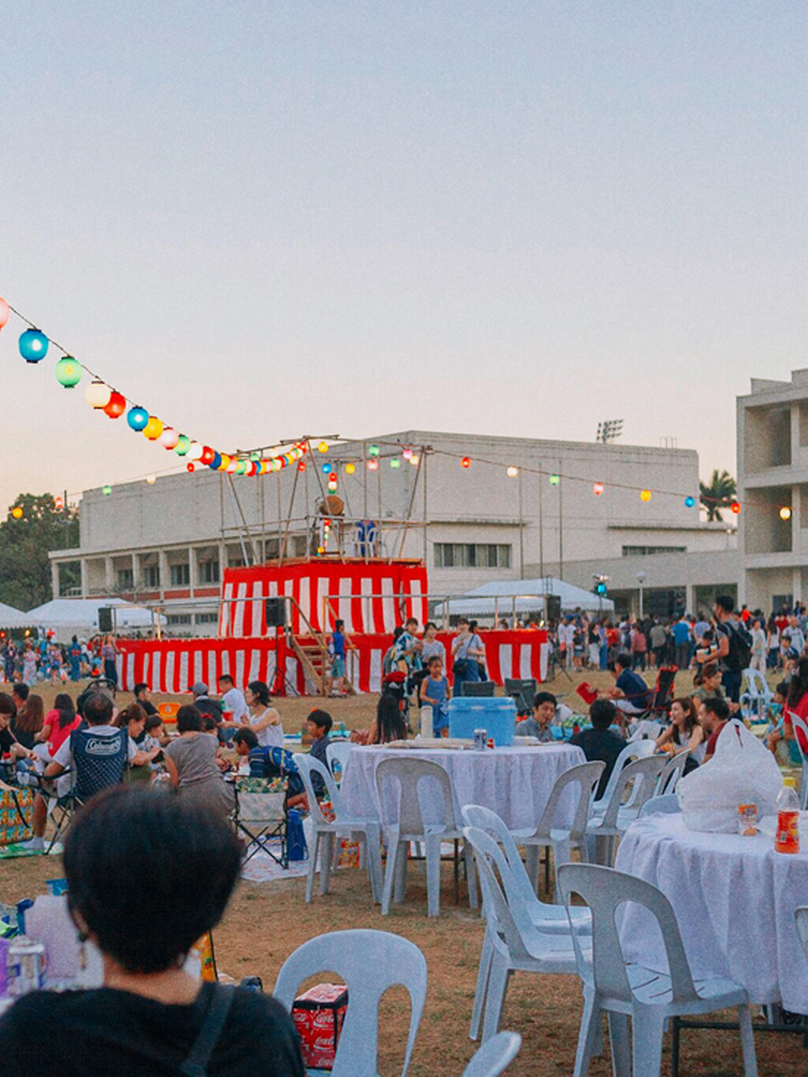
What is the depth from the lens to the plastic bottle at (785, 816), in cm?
414.8
